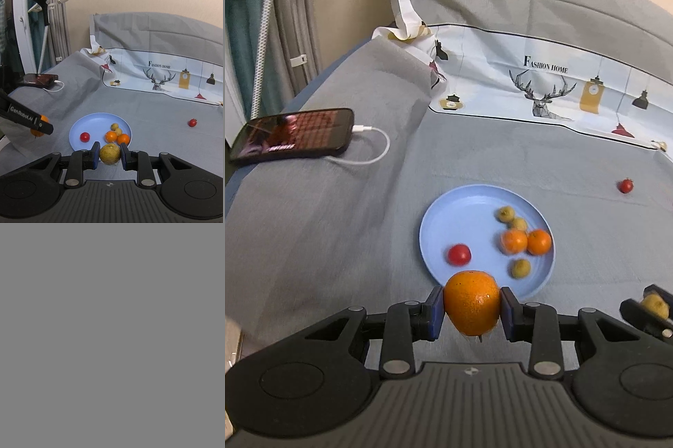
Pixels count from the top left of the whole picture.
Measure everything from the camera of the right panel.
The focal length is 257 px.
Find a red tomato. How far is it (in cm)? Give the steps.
Pixel: (459, 254)
Edges: (448, 260), (469, 250)
Span in the image = √((469 - 448)² + (260 - 250)²) = 23 px
Real span ≈ 3.1 cm
Distance = focal length × real span / span in the image = 257 × 3.1 / 23 = 34.6 cm
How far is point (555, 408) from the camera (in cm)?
4.4
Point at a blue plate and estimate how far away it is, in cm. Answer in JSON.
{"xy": [443, 206], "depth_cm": 37.9}
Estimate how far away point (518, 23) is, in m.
0.458
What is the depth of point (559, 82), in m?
0.572
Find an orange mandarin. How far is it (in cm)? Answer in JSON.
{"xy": [472, 303], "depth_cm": 12.5}
